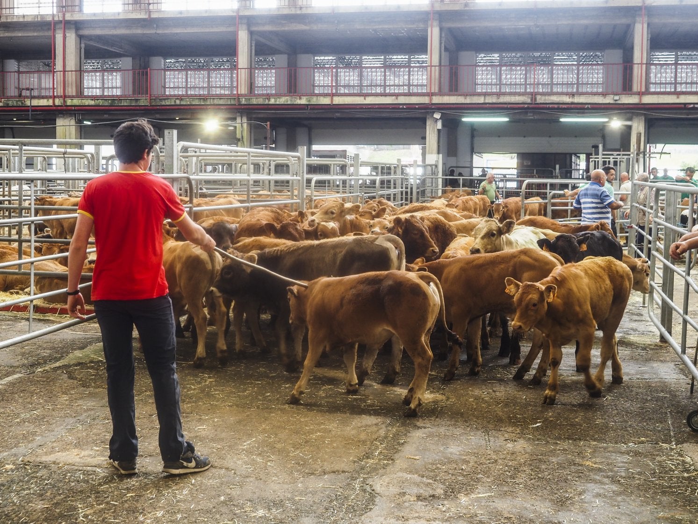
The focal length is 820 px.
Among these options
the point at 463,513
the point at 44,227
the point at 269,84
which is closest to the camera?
the point at 463,513

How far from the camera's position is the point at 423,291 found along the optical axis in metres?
5.92

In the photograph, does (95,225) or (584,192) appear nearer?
(95,225)

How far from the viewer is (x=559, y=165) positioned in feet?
112

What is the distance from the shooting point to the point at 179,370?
721 centimetres

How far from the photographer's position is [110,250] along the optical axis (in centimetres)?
457

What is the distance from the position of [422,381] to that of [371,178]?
37.6 ft

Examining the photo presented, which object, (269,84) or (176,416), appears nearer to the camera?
(176,416)

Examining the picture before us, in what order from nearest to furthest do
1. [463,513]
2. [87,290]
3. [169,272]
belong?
[463,513] < [169,272] < [87,290]

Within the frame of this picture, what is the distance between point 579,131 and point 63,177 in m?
28.0

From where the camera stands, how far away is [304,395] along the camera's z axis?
6451 mm

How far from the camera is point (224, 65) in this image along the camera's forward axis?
3640cm

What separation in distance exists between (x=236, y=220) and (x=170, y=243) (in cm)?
289

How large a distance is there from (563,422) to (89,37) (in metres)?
31.8

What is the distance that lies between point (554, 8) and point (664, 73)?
17.0 ft

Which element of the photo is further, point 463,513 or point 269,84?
point 269,84

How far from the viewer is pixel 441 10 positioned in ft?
97.7

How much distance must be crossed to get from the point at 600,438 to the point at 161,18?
96.4 feet

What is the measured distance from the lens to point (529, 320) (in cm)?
614

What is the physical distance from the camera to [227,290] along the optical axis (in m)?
7.65

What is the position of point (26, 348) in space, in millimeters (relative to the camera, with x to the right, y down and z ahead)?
(-3088, 832, 7948)

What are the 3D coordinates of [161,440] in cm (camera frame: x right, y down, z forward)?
(-106, 101, 469)

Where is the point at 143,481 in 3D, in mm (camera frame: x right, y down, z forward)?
(-1135, 1214, 4576)
